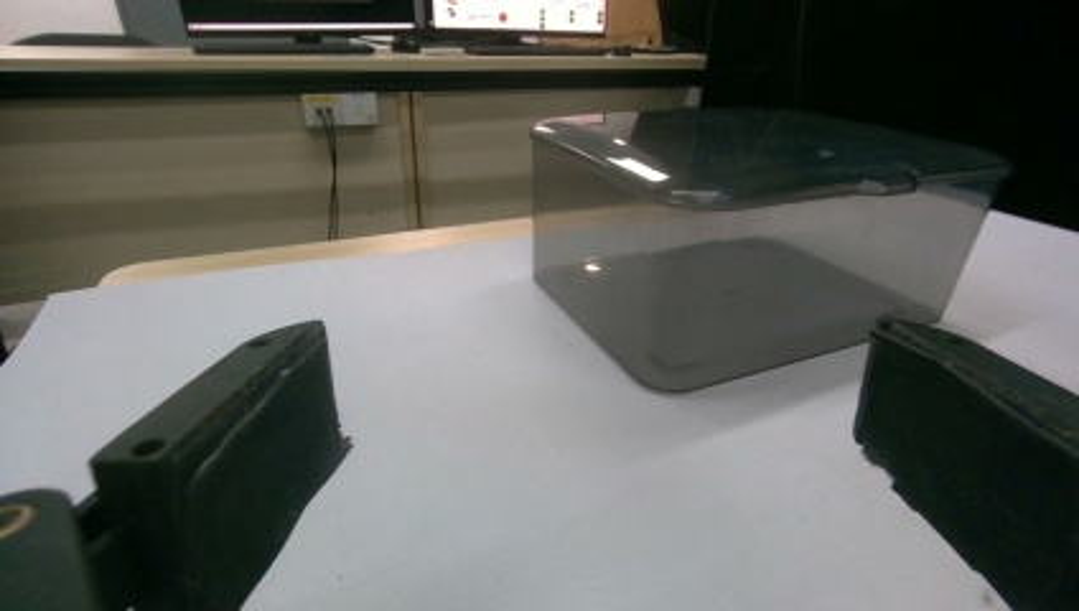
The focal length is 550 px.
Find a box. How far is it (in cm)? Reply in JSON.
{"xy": [749, 240], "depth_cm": 23.9}
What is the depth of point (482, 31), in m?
1.689
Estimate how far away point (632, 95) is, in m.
1.676
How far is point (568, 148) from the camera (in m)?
0.295
